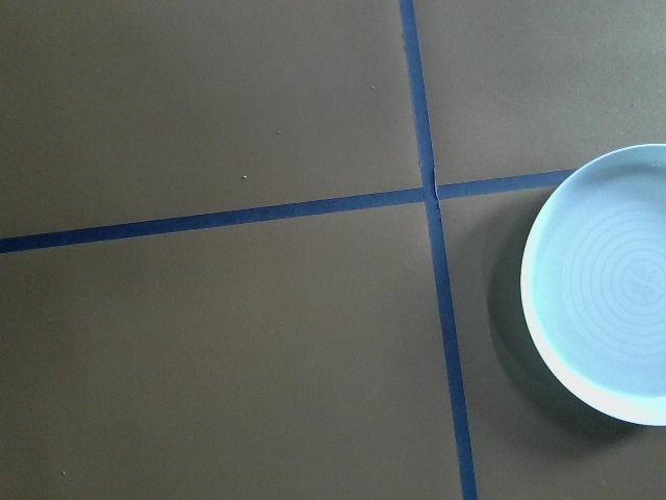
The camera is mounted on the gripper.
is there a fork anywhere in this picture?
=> no, there's no fork in view.
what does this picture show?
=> a pale, bluish round dish, partly cut off at the right edge, sits on a brownish-grey surface crossed by dark blue lines.
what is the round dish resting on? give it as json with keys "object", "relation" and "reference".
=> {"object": "round dish", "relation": "on", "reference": "brownish-grey surface with blue lines"}
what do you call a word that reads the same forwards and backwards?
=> it's called a palindrome.
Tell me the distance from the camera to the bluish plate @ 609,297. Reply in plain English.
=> Close to 34.4 cm.
